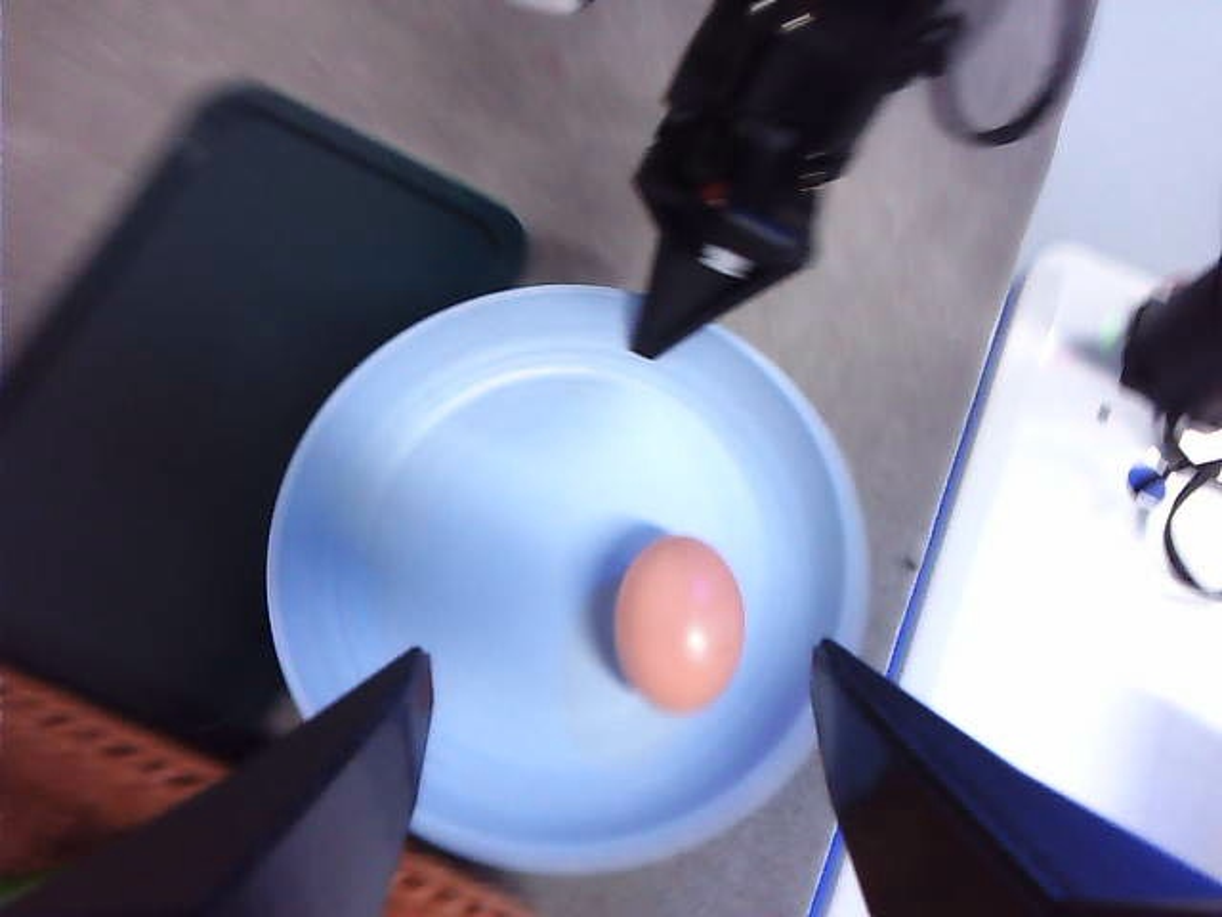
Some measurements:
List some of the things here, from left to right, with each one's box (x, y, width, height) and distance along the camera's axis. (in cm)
brown woven basket: [0, 667, 531, 250], 27.9 cm
black tray: [0, 86, 525, 669], 35.8 cm
light blue plate: [267, 287, 598, 586], 33.6 cm
orange egg: [615, 537, 130, 176], 28.1 cm

